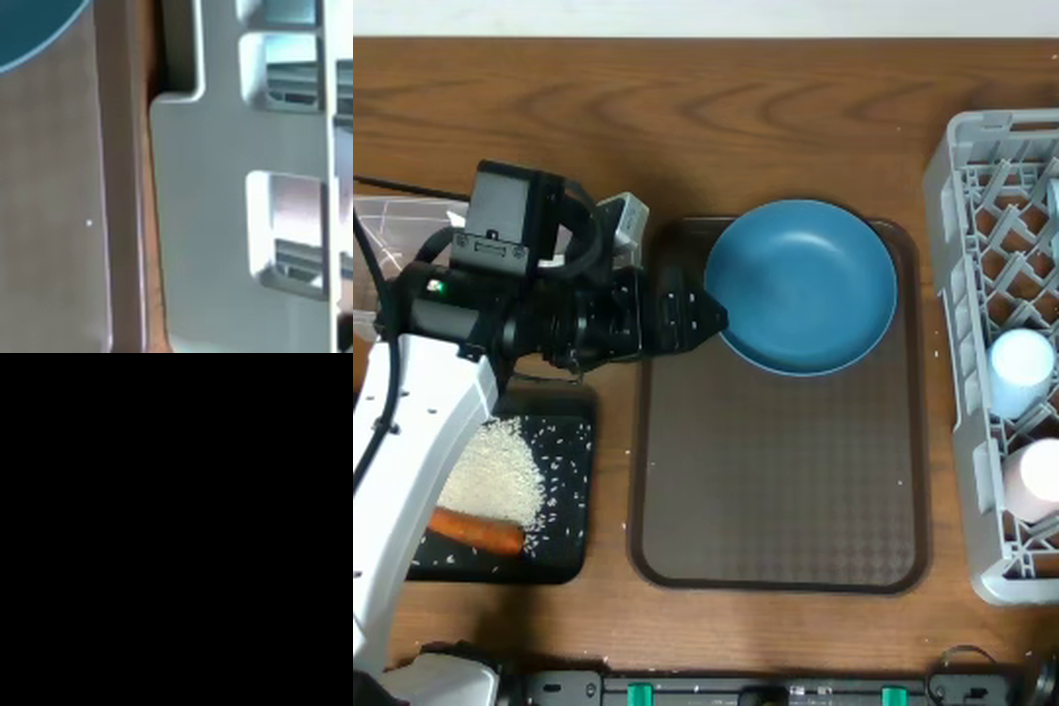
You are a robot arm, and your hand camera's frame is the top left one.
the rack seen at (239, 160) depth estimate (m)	0.403
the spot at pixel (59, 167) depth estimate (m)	0.370
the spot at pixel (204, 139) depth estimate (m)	0.410
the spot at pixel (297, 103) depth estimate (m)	0.385
